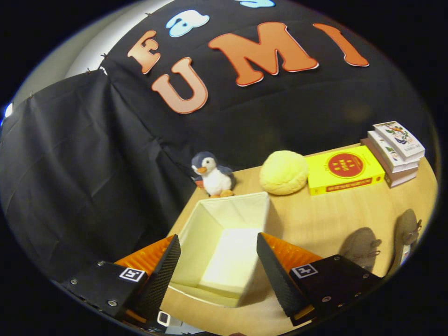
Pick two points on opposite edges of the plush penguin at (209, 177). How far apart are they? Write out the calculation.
Actual size ≈ 12.5 cm
Edges: (202, 184), (224, 165)
Size in pixels = √((224 − 202)² + (184 − 165)²) = 29 px
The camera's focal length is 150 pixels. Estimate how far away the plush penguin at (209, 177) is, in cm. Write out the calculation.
Depth = focal length × actual size ÷ size in pixels = 150 × 12.5 ÷ 29 = 64.7 cm
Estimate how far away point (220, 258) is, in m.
0.366
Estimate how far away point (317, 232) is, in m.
0.293
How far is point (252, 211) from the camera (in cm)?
35.4
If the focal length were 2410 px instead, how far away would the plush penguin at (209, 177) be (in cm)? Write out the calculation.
Depth = focal length × actual size ÷ size in pixels = 2410 × 12.5 ÷ 29 = 1038.8 cm
